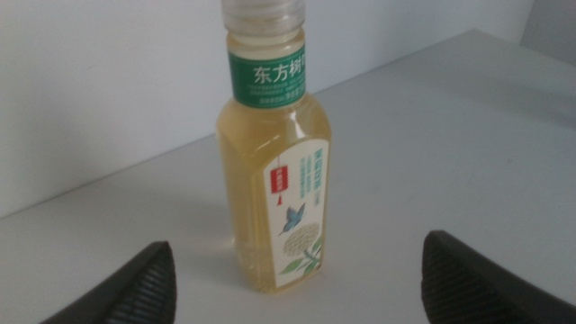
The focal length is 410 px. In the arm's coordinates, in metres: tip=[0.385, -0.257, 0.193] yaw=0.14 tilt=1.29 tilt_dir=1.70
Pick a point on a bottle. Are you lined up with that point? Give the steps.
Bottle: at (273, 171)
Going straight down, the gripper lands: below the image
Offset right in the image ≈ -0.011 m
Offset up in the image ≈ 0.109 m
Image right, in the arm's axes = (cos(yaw), sin(yaw)) = (cos(0.14), sin(0.14)) = (0.990, 0.140)
Image up, in the arm's axes = (-sin(yaw), cos(yaw)) = (-0.140, 0.990)
Move = offset right × image right + offset up × image up = -0.011 × (0.990, 0.140) + 0.109 × (-0.140, 0.990) = (-0.026, 0.106) m
New position = tip + move = (0.385, -0.257) + (-0.026, 0.106) = (0.359, -0.151) m
Distance to move = √((-0.026)² + 0.106²) = 0.109 m
Lined up (within 0.02 m)? 0.109 ≥ 0.02, so no
